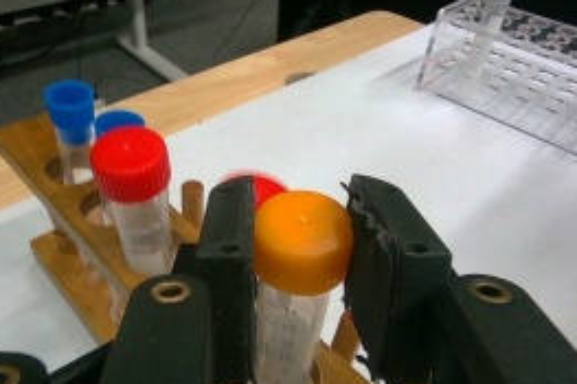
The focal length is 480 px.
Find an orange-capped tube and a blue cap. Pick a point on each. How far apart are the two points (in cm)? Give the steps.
Orange-capped tube: pixel (303, 235), depth ≈ 9.1 cm
Blue cap: pixel (66, 95), depth ≈ 16.7 cm
Gap across the image ≈ 8.8 cm
Depth gap = 16.7 − 9.1 = 7.6 cm
Straight-line distance = √(gap across the image² + depth gap²) = √(8.8² + 7.6²) = 11.6 cm
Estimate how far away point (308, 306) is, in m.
0.095
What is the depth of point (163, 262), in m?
0.159
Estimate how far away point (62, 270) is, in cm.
24.4
